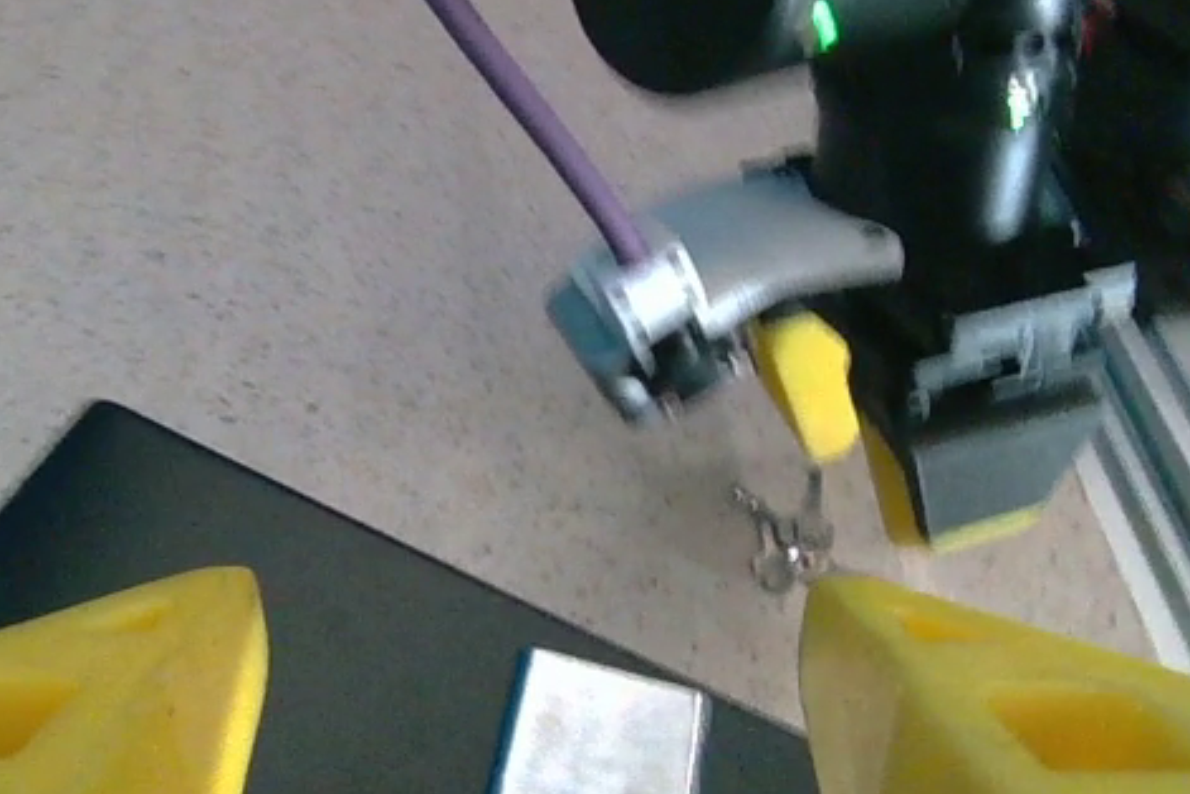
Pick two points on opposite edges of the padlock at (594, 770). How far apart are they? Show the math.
Physical size ≈ 2.8 cm
Edges: (497, 758), (697, 783)
Apparent size = √((697 - 497)² + (783 - 758)²) = 202 px
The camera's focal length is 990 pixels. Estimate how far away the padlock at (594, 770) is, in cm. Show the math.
Depth = focal length · physical size / apparent size = 990 · 2.8 / 202 = 13.7 cm
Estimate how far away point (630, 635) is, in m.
0.333
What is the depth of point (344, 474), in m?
0.363
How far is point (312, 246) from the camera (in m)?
0.423
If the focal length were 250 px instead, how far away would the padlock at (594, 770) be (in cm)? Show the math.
Depth = focal length · physical size / apparent size = 250 · 2.8 / 202 = 3.5 cm
